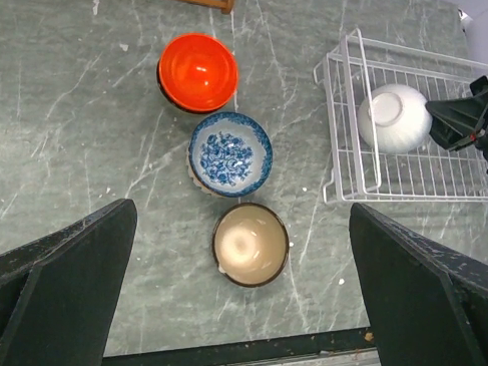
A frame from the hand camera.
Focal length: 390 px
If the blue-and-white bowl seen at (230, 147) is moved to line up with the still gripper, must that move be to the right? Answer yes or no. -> yes
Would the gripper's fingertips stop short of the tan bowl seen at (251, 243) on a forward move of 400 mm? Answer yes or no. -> no
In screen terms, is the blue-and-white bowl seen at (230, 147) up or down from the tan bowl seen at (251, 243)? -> up
